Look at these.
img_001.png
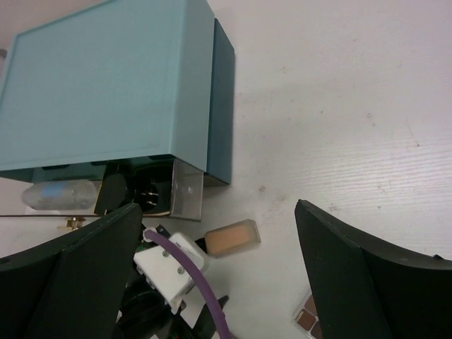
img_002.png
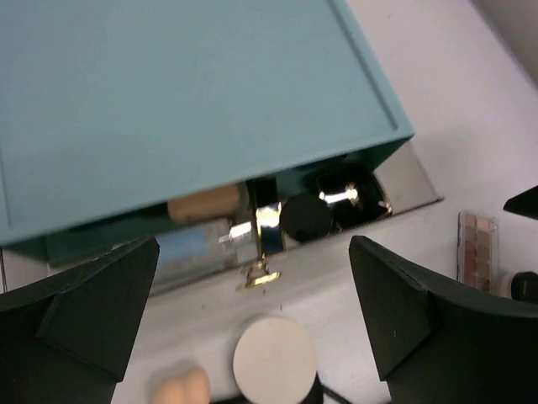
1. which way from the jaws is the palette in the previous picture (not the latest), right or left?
Right
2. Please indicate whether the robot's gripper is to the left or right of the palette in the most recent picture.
Left
